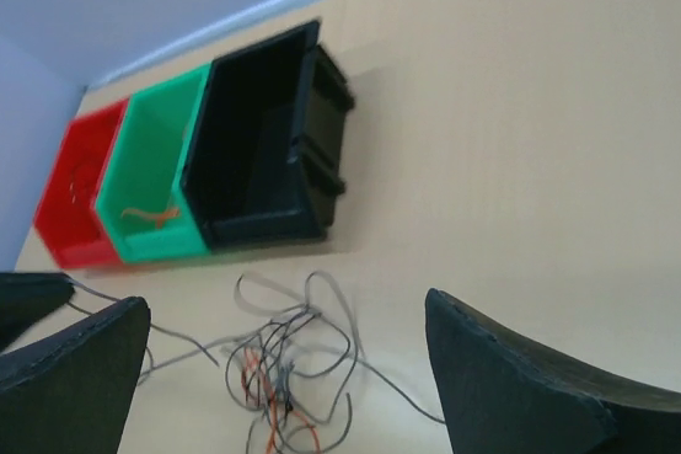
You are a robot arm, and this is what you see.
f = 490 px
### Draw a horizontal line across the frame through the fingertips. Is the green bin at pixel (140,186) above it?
yes

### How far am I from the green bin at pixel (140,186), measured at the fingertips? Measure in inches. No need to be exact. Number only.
16

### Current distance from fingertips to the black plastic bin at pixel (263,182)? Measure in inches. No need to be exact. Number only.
13

